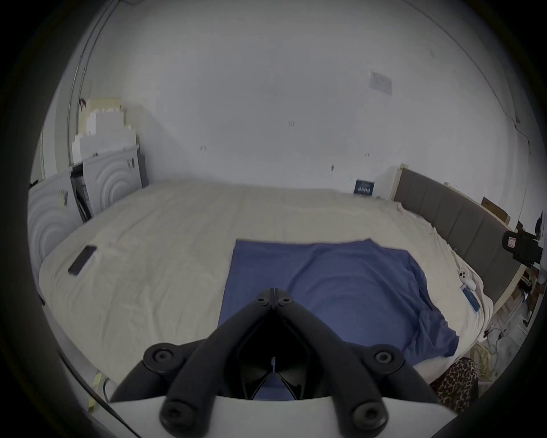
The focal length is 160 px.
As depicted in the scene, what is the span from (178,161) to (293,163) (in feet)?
3.02

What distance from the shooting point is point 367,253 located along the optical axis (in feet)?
1.65

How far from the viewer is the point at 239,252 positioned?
1.568ft

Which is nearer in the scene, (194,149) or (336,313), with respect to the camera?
(336,313)

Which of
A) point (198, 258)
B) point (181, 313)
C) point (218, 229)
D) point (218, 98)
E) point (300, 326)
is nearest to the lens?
point (300, 326)

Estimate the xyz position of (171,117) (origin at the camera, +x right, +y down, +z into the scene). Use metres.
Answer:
(-0.814, -0.808, 0.944)

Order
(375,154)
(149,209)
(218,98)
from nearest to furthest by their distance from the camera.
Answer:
(149,209)
(218,98)
(375,154)

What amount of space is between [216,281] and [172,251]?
19.6 centimetres

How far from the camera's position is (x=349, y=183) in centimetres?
117.4

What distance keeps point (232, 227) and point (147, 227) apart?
0.37m

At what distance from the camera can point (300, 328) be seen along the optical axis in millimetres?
65

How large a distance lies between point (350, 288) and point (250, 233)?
380mm

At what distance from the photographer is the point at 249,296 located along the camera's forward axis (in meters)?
0.35

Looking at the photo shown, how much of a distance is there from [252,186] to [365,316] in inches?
38.54

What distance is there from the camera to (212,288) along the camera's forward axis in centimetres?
35.6

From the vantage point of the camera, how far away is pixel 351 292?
378 mm

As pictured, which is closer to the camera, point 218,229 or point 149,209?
point 218,229

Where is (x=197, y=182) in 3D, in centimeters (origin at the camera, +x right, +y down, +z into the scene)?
(-57.3, -27.3, 110.1)

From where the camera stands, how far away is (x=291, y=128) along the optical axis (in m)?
1.01

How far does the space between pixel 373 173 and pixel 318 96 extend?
73.2 cm

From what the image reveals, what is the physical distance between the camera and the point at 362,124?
0.95 m

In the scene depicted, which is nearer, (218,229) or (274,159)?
(218,229)

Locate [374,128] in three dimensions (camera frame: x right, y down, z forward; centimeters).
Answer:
(77.1, -69.7, 95.1)
